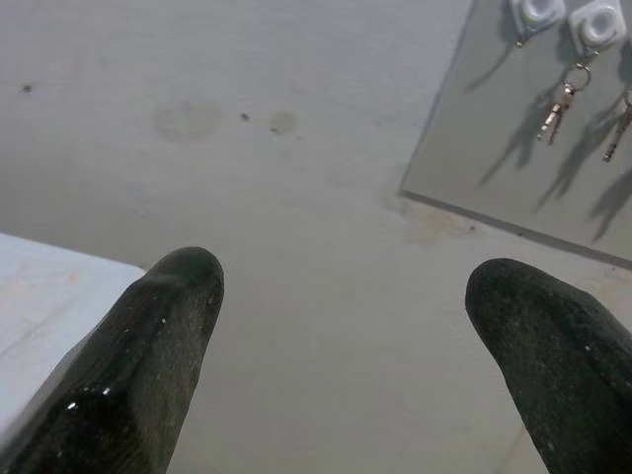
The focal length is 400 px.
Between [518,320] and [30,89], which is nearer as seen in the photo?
[518,320]

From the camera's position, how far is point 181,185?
1.540 ft

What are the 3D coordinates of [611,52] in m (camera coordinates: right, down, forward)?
(0.276, -0.176, 0.376)

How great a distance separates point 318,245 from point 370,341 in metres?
0.149

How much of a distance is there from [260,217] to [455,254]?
0.233 meters

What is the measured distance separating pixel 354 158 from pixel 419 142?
0.233 feet

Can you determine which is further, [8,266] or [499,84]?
[499,84]

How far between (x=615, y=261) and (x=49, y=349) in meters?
0.550

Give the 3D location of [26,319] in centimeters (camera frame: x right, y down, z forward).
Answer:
(-20.9, 5.7, 28.5)

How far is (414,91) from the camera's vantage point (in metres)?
0.410

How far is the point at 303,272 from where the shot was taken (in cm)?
49.6

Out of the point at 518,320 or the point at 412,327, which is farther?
the point at 412,327

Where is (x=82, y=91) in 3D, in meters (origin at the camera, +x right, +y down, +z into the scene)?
(-0.262, -0.163, 0.441)

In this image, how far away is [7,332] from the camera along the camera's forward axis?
0.892ft

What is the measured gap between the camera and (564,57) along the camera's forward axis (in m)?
0.381

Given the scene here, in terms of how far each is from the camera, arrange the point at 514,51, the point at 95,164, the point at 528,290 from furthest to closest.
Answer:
the point at 95,164
the point at 514,51
the point at 528,290

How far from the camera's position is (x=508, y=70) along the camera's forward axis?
0.391 metres

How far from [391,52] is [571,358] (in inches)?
15.47

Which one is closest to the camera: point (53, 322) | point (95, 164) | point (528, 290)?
point (528, 290)

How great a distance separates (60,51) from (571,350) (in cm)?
53.0

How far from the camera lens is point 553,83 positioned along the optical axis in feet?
1.278

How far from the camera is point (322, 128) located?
17.01 inches

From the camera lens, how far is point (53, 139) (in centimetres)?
46.3
